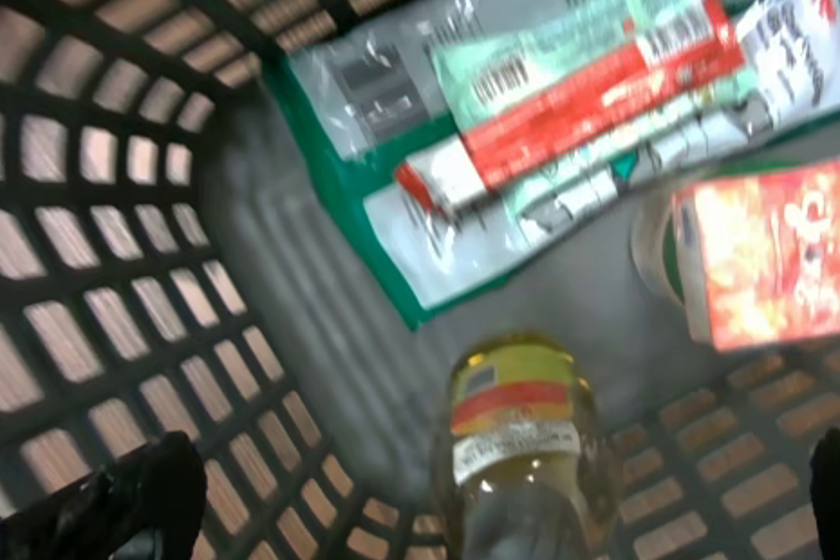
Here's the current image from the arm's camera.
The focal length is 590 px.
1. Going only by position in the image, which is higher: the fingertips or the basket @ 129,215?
the basket @ 129,215
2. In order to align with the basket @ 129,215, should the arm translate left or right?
left
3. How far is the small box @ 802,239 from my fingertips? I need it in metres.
0.131 metres
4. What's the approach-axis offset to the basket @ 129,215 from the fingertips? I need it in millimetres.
140 millimetres
